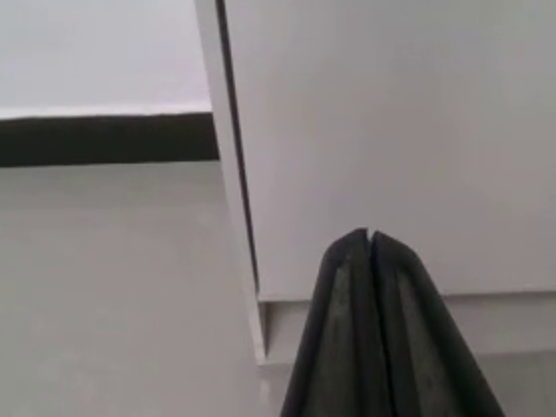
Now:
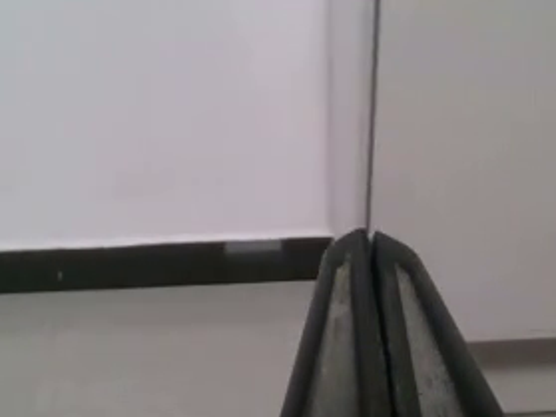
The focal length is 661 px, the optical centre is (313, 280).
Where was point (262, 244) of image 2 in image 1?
[162, 121]
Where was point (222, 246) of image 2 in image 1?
[111, 123]
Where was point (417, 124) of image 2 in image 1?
[292, 41]
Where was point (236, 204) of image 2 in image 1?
[121, 71]
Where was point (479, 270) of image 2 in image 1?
[404, 226]
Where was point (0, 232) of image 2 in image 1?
out of view
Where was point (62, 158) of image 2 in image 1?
out of view
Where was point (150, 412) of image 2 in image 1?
[18, 341]
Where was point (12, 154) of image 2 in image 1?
out of view
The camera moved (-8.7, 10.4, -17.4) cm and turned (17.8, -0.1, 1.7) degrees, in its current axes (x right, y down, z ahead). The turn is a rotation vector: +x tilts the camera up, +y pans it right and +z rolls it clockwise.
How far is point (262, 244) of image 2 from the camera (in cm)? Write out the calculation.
In image 1: (162, 121)
Lens distortion: small
Without the rotation = (162, 121) rotated by (-17.8, 0.1, -1.7) degrees = (165, 334)
Shift in x = 165 - 262 = -97 px
Pixels from centre = 165 - 313 = -148 px
Depth = (focal length × move right - pixels from centre × move ahead) / shift = (661 × (-8.7) - (-148) × (-17.4)) / (-97) = (-5750.7 - 2575.2) / (-97) = -8325.9 / (-97) = 85.8 cm
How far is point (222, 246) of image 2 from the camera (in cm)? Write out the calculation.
In image 1: (111, 123)
Lens distortion: small
Without the rotation = (111, 123) rotated by (-17.8, 0.1, -1.7) degrees = (115, 337)
Shift in x = 115 - 222 = -107 px
Pixels from centre = 115 - 313 = -198 px
Depth = (focal length × move right - pixels from centre × move ahead) / shift = (661 × (-8.7) - (-198) × (-17.4)) / (-107) = (-5750.7 - 3445.2) / (-107) = -9195.9 / (-107) = 85.9 cm
